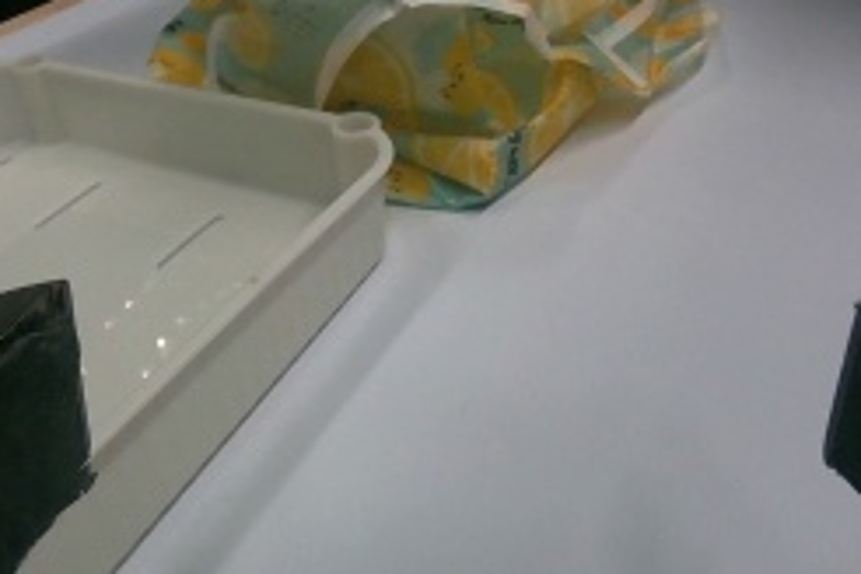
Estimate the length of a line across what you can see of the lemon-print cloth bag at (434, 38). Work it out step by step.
True span ≈ 25.4 cm
Opposite edges: (162, 38), (705, 38)
Span in the image = 705 − 162 = 543 px
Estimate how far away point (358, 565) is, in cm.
17.3
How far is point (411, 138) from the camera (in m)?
0.281
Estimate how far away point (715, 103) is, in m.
0.331
